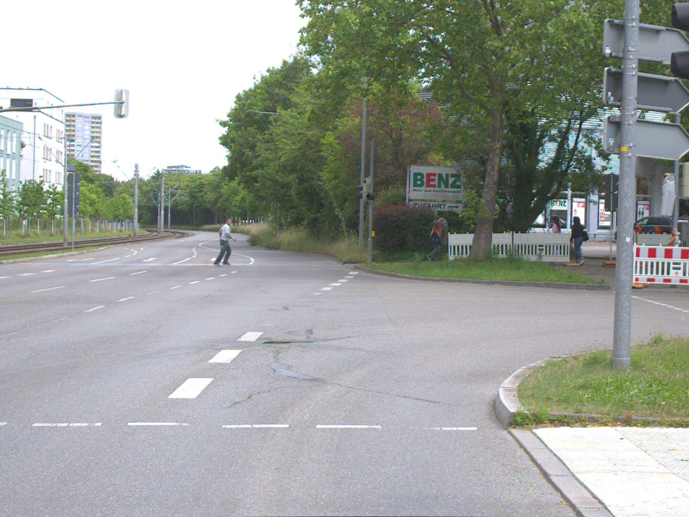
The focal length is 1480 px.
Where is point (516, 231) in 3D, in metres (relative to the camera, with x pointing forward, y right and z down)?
(53.57, 6.27, -0.99)

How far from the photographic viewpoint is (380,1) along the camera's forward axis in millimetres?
41711

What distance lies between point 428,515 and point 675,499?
1.39 meters

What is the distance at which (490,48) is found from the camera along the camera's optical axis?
4767 cm

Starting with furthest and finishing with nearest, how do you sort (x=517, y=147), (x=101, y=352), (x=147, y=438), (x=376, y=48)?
(x=517, y=147), (x=376, y=48), (x=101, y=352), (x=147, y=438)

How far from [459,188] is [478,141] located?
5.11 m

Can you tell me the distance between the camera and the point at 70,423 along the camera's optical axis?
1129 cm

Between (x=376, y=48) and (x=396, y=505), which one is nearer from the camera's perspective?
(x=396, y=505)

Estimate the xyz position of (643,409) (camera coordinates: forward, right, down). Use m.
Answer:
(11.49, 2.33, 1.17)

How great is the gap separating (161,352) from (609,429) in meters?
7.16

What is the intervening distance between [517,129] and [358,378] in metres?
40.8

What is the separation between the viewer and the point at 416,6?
4301cm

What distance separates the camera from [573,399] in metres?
11.8

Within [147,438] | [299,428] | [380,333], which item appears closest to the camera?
[147,438]

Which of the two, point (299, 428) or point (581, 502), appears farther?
point (299, 428)

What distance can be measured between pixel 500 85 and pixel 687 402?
3361cm

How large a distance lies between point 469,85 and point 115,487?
139ft

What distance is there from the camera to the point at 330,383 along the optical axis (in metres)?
14.2

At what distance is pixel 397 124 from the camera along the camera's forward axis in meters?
58.0

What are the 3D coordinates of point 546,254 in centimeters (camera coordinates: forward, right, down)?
(4877, 669, -13)

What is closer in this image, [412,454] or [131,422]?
[412,454]

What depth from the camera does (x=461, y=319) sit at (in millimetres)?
23918

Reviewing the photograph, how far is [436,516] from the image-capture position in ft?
26.2
